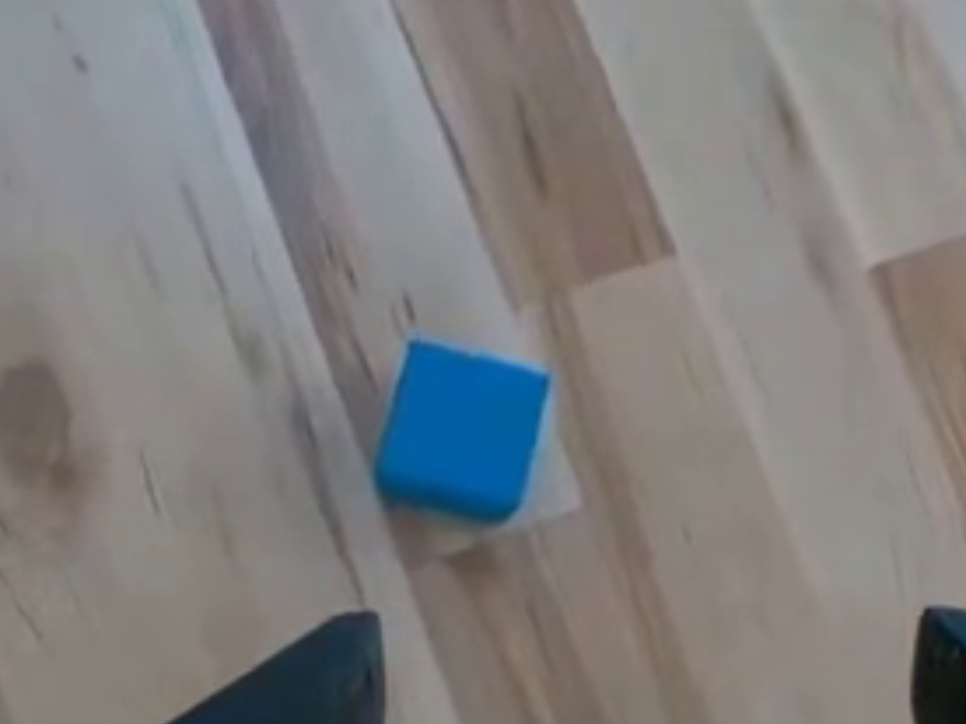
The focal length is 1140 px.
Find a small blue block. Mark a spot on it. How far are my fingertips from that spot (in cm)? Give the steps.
Where the fingertips would meet: at (665, 658), depth ≈ 10.9 cm
Small blue block: at (456, 445), depth ≈ 23.4 cm
Ahead = object depth - fingertip depth = 23.4 - 10.9 = 12.5 cm
Right of the fingertips ≈ -3.1 cm
Down from the fingertips ≈ -2.2 cm
Total distance = sqrt(ahead^2 + right^2 + down^2) = sqrt(12.5^2 + (-3.1)^2 + (-2.2)^2) = 13.1 cm
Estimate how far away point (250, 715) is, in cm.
8.3
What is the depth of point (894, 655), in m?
0.271
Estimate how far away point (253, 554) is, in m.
0.254
